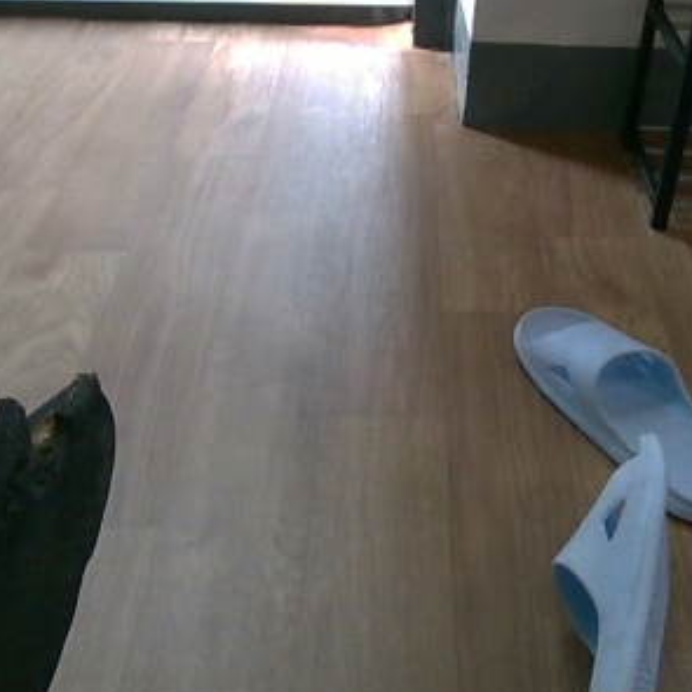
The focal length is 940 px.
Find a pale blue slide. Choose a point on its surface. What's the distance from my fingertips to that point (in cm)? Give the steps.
Where the fingertips would meet: pixel (482, 410), depth ≈ 10.2 cm
Pale blue slide: pixel (622, 392), depth ≈ 73.6 cm
Ahead = object depth - fingertip depth = 73.6 - 10.2 = 63.4 cm
Right of the fingertips ≈ 16.6 cm
Down from the fingertips ≈ 12.0 cm
Distance = √(ahead² + right² + down²) = √(63.4² + 16.6² + 12.0²) = 66.6 cm
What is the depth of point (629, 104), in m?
1.16
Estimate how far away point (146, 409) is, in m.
0.77
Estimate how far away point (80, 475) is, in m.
0.09
